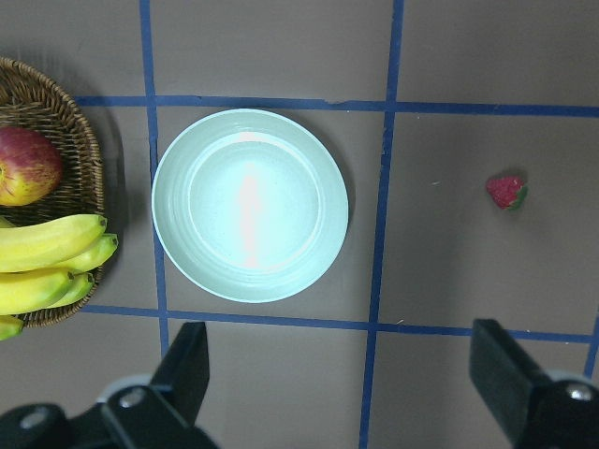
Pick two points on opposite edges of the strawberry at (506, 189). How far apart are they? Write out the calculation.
Physical span ≈ 3.0 cm
Edges: (506, 177), (506, 209)
Span in pixels = 209 - 177 = 32 px
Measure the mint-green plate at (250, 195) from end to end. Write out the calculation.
Physical span ≈ 19.7 cm
Edges: (152, 206), (347, 206)
Span in pixels = 347 - 152 = 195 px
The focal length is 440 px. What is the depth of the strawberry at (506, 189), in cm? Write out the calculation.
Distance from the camera = focal length · physical span / span in pixels = 440 · 3.0 / 32 = 41.2 cm
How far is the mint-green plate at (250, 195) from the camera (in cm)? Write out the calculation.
Distance from the camera = focal length · physical span / span in pixels = 440 · 19.7 / 195 = 44.5 cm
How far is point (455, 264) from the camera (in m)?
0.46
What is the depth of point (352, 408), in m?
0.51
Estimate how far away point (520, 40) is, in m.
0.40
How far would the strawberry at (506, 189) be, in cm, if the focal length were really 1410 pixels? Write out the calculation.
Distance from the camera = focal length · physical span / span in pixels = 1410 · 3.0 / 32 = 132.2 cm
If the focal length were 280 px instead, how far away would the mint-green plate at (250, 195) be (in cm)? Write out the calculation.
Distance from the camera = focal length · physical span / span in pixels = 280 · 19.7 / 195 = 28.3 cm
